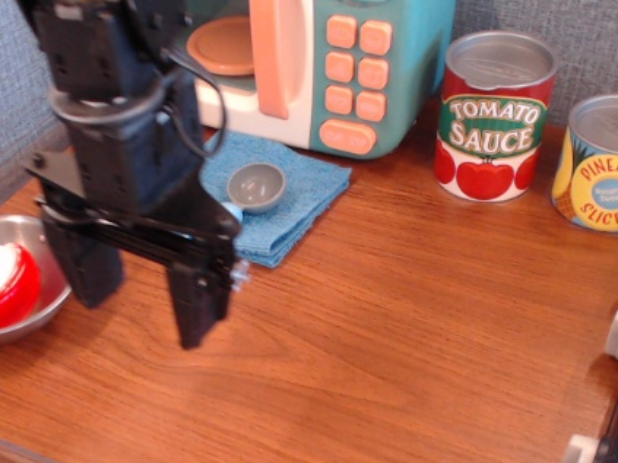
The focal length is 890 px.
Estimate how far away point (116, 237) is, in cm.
36.6
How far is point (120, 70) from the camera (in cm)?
30.0
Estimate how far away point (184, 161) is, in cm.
35.2
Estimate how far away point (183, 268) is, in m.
0.339
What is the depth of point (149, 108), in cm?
31.3
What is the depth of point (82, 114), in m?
0.306
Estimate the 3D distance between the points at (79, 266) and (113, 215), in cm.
4.9
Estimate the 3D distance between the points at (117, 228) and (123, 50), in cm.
8.5
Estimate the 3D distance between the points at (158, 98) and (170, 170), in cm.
3.5
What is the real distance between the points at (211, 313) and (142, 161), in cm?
7.5
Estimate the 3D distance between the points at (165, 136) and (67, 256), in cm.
7.5
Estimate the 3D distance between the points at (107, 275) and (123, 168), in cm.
8.6
